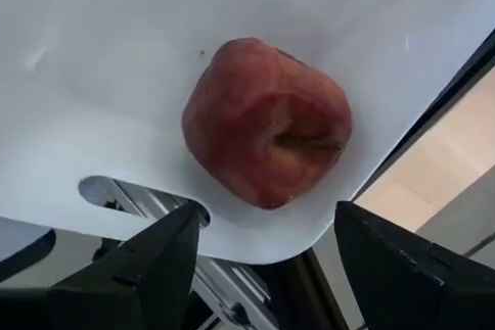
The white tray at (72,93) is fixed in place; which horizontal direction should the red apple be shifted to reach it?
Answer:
left
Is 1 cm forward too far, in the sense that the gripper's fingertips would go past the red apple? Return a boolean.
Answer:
false
